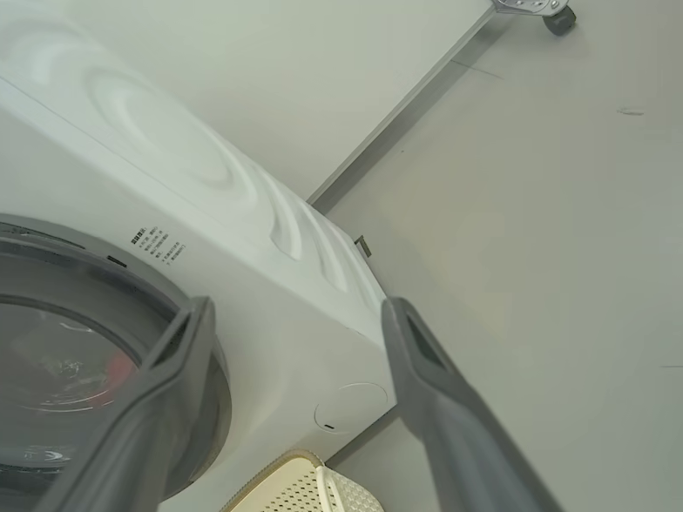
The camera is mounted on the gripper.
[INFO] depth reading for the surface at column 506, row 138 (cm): 81.6
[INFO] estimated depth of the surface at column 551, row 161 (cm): 70.9
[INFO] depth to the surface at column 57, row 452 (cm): 52.6
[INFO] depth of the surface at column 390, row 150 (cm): 111.0
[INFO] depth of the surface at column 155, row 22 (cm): 80.3
